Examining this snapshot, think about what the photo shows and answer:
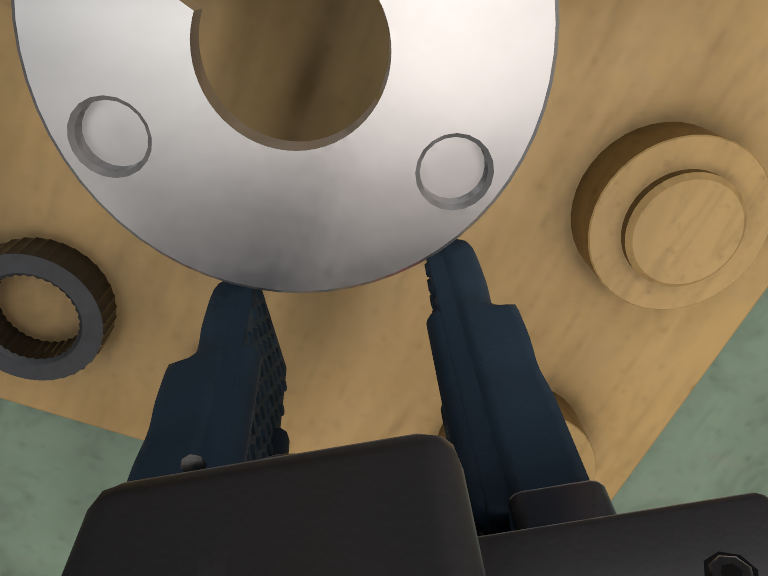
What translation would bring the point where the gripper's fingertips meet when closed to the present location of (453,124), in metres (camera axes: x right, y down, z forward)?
(0.021, -0.037, -0.027)

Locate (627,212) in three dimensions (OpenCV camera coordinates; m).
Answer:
(0.088, -0.027, 0.242)

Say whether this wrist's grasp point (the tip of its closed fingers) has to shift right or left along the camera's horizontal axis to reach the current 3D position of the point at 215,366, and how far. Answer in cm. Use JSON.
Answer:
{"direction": "left", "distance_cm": 2.3}

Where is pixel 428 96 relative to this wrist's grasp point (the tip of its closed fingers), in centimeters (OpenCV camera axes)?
(1.6, -4.2, -2.9)

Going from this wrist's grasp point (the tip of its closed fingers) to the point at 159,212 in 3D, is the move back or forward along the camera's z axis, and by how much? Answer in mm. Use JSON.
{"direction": "back", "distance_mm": 22}

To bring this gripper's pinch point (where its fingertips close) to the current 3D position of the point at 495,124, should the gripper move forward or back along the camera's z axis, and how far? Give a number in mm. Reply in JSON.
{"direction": "back", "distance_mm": 26}

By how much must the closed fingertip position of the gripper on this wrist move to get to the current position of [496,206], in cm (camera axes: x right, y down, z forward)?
(5.1, -3.7, 10.5)

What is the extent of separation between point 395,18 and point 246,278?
6.0cm

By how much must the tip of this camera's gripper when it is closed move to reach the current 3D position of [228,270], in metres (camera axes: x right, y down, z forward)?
(-0.025, -0.009, -0.016)

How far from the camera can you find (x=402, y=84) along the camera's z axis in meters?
0.13

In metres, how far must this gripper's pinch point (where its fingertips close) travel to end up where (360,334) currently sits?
0.13

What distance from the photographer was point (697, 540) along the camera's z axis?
67mm

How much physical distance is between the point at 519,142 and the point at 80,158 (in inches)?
3.39

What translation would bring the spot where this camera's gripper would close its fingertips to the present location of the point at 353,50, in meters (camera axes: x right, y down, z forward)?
(-0.003, -0.088, 0.078)

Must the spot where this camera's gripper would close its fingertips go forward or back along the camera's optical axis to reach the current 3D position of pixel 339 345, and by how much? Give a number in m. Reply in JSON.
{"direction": "forward", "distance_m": 0.129}

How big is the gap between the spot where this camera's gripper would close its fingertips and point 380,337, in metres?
0.13

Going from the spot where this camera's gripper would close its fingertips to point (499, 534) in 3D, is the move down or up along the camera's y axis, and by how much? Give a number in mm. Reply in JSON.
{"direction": "down", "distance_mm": 21}

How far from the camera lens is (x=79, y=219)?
10.15 inches

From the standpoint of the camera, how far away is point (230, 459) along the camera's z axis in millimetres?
103

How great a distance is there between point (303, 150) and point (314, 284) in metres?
0.03
